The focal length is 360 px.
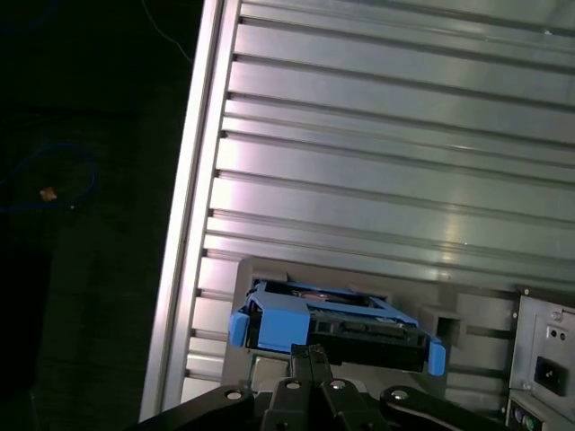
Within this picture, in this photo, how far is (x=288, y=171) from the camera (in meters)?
0.35

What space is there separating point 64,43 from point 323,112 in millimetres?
1229

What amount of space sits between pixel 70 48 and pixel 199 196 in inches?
46.26

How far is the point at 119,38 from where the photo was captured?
1.18 m

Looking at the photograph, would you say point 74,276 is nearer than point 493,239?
No

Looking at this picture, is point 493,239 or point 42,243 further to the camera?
point 42,243

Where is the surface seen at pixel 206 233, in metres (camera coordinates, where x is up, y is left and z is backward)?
(-0.014, 0.081, -0.353)

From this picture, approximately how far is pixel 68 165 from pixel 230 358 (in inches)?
43.26

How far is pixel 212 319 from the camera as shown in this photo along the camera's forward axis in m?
0.35

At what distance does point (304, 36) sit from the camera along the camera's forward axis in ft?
1.18

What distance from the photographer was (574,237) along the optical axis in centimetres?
36.0

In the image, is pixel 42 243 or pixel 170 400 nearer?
pixel 170 400

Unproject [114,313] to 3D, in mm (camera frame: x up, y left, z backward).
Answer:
(-304, 557, -1136)

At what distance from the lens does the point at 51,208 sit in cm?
115.0

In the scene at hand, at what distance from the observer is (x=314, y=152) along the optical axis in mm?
356

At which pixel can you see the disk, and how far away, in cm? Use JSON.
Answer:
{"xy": [332, 327], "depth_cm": 19.7}

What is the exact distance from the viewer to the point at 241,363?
336mm

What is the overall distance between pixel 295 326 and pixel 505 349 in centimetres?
27.7
